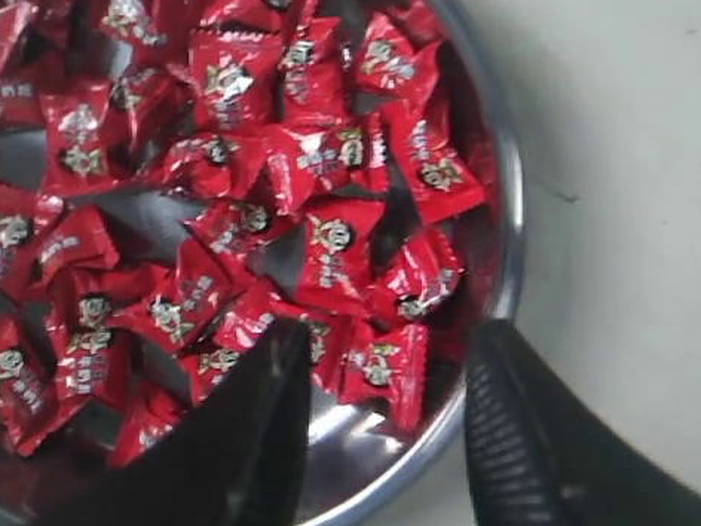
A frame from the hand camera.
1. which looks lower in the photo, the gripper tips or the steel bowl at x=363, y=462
The steel bowl at x=363, y=462
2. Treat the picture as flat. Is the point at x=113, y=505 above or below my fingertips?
Below
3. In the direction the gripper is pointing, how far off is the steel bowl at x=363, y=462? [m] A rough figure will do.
About 0.09 metres
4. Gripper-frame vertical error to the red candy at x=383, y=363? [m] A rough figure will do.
0.07 metres down
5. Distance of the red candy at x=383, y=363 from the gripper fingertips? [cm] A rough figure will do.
About 12 centimetres
